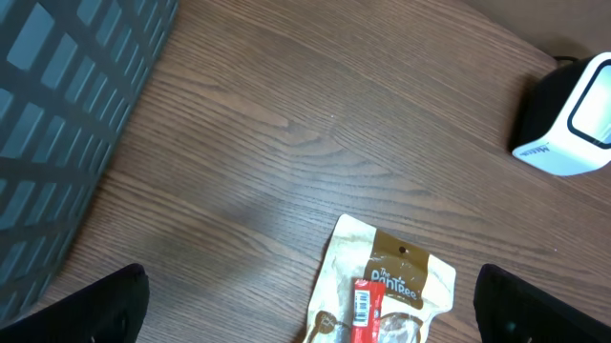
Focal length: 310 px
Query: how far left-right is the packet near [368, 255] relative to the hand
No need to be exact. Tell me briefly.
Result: For the packet near [368, 255]: 6cm to the right.
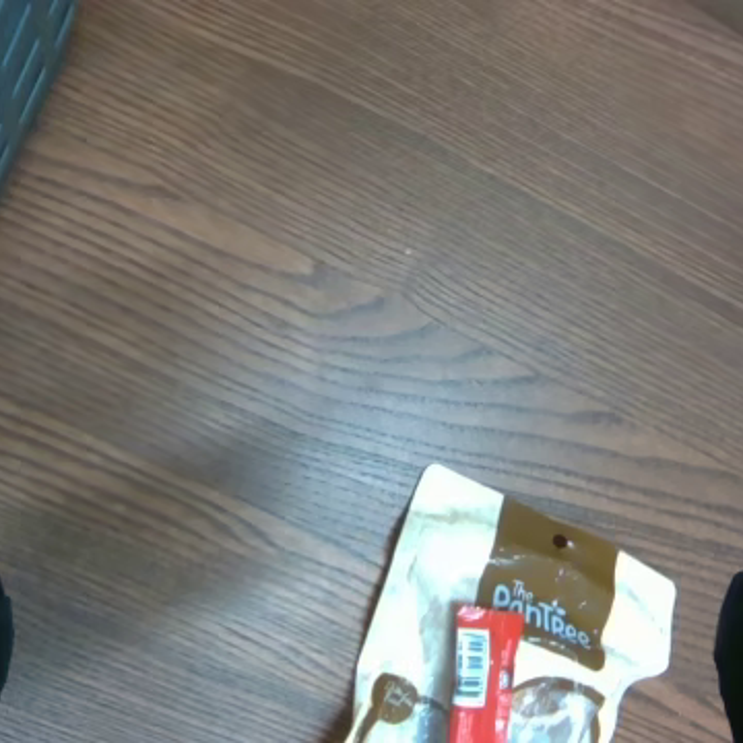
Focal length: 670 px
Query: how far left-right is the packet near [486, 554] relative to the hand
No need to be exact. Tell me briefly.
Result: For the packet near [486, 554]: 6cm to the right.
